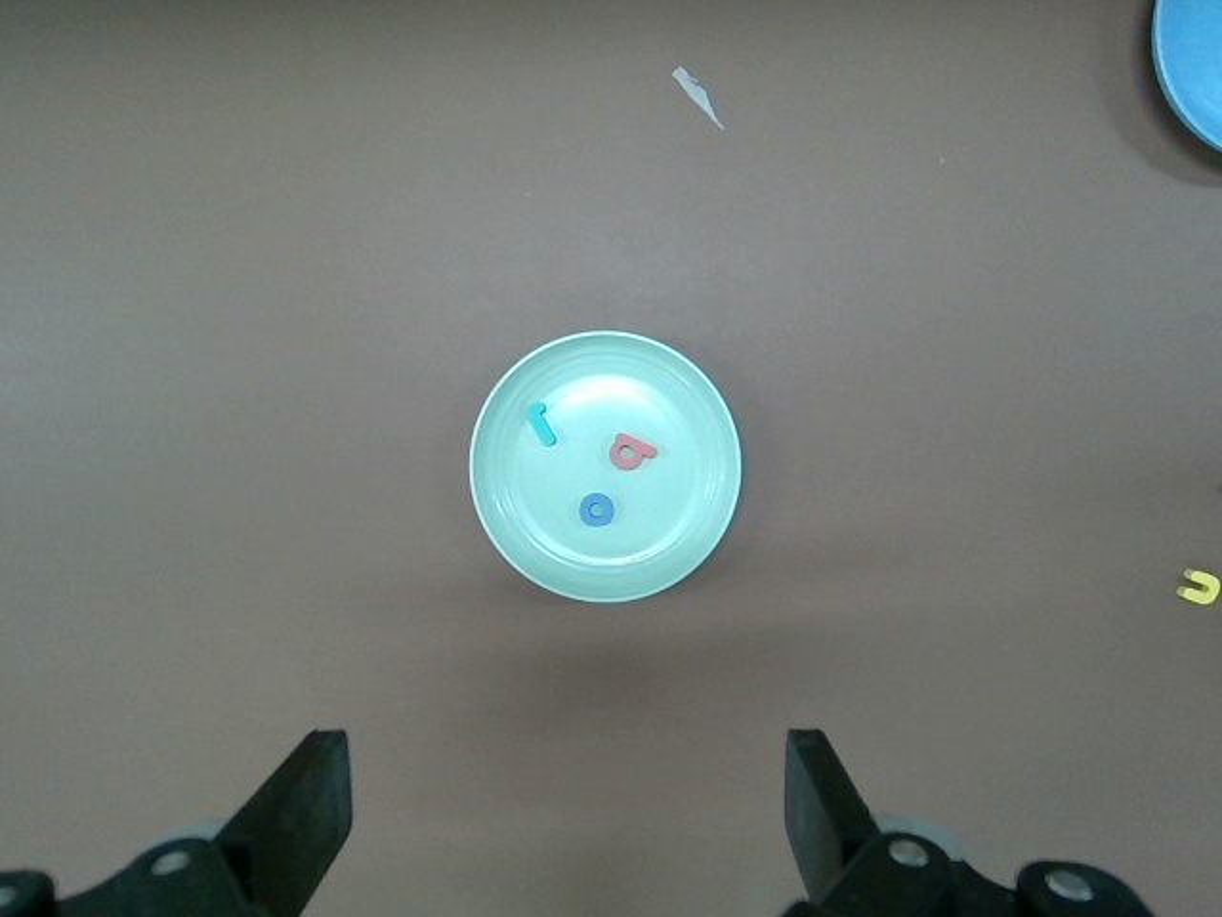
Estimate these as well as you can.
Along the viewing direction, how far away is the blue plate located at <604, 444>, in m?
I'd estimate 0.553 metres.

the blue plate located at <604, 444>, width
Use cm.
Around 19.5 centimetres across.

